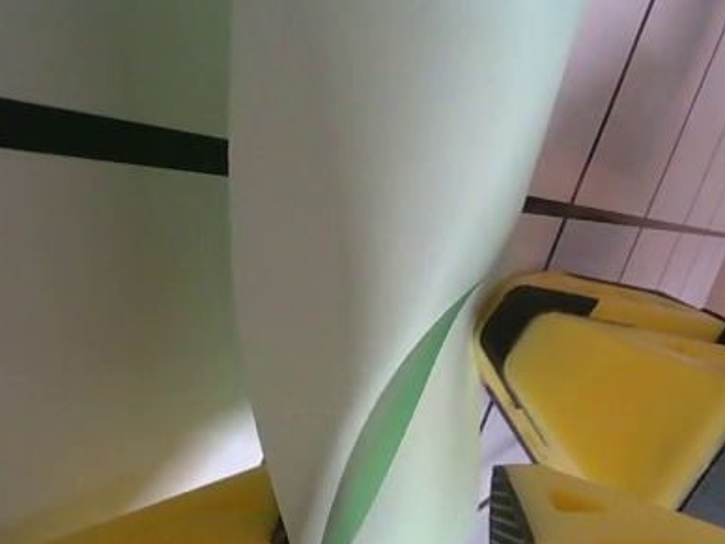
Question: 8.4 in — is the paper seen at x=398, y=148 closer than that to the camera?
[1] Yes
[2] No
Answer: [1]

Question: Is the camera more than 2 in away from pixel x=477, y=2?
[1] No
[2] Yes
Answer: [2]

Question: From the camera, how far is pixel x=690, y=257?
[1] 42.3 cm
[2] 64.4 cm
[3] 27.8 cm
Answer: [1]

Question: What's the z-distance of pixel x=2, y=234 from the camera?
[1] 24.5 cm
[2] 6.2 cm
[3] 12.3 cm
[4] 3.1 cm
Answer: [2]

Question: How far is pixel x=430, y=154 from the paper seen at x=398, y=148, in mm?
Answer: 7 mm

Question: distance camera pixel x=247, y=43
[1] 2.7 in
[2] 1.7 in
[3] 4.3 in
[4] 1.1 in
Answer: [1]

